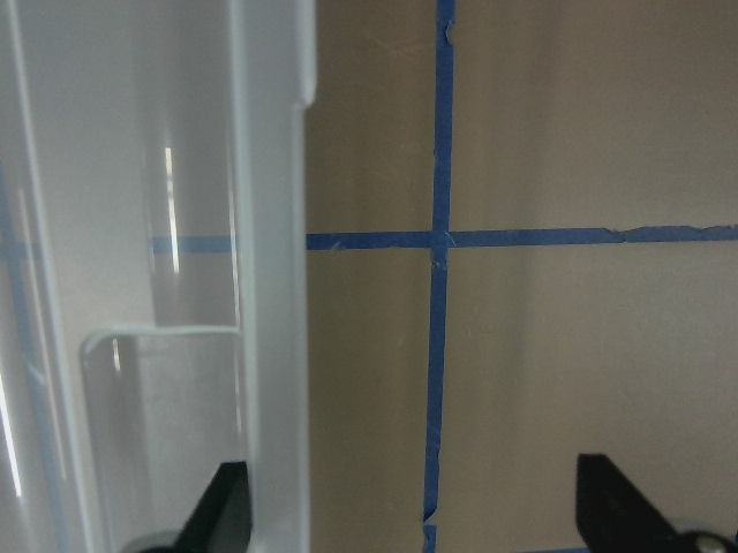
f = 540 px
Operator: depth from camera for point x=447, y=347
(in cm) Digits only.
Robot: 34.2
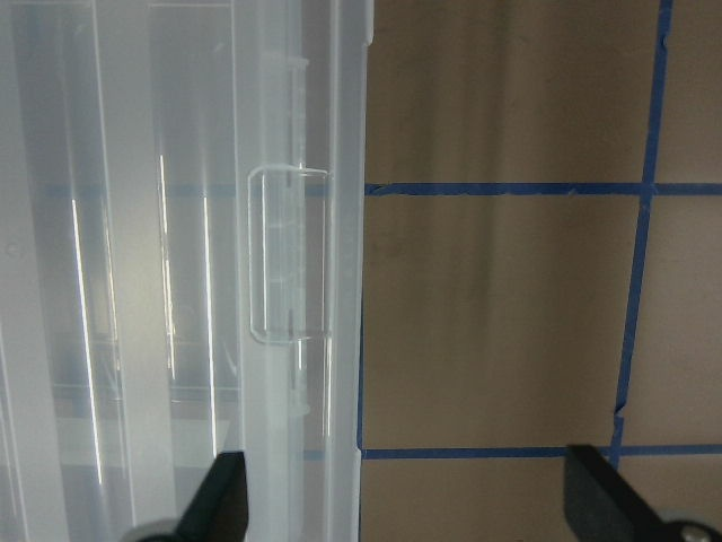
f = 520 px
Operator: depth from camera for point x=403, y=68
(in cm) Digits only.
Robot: 40.5
